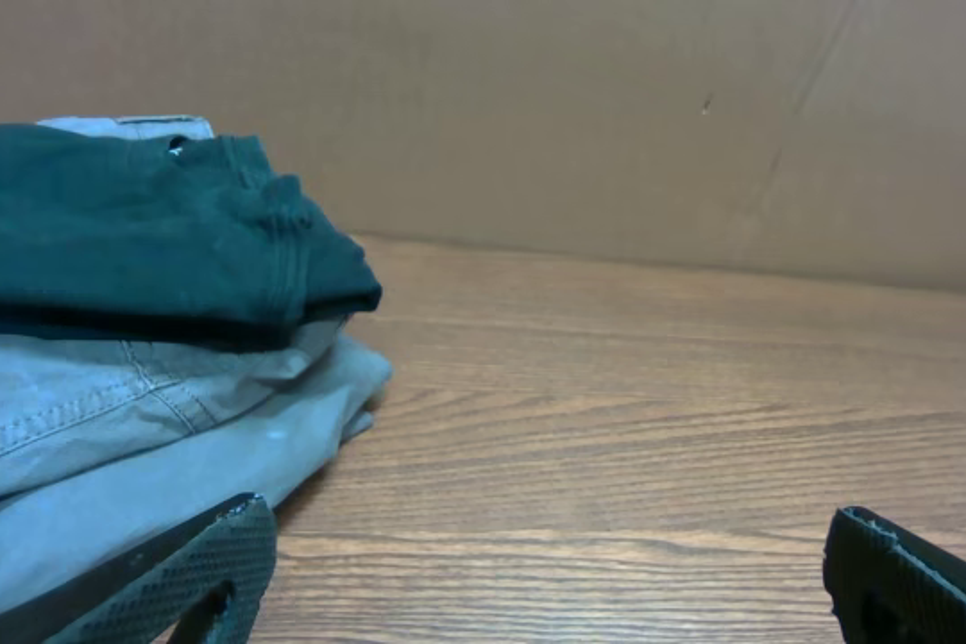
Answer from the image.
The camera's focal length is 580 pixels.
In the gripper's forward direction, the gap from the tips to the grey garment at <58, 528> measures 0.074 meters.
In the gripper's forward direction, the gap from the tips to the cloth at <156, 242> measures 0.161 meters.
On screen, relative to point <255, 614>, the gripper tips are higher.
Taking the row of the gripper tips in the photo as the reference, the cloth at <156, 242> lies above it.
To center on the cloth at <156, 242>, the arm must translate left.
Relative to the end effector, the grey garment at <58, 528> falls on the left.
